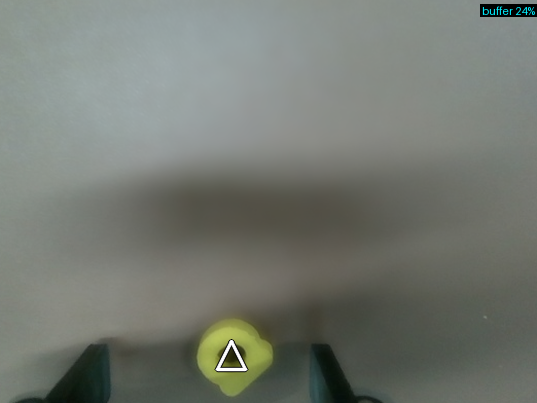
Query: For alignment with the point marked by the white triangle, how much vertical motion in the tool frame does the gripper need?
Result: up 7mm
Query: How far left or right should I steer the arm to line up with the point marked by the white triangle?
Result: right 9mm
